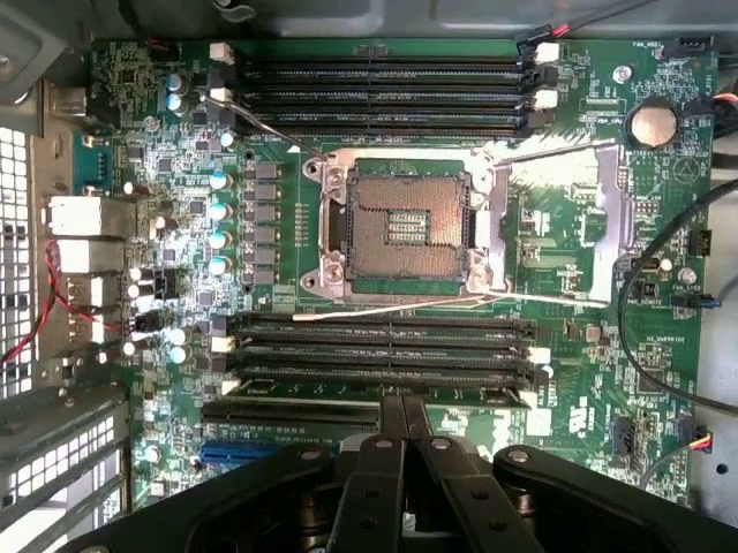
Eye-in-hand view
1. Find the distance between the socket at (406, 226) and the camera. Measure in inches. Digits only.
8.7
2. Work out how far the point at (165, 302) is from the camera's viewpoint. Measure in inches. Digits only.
9.1
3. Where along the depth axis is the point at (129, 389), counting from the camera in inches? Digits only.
9.3
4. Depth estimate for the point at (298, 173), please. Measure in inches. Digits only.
8.8
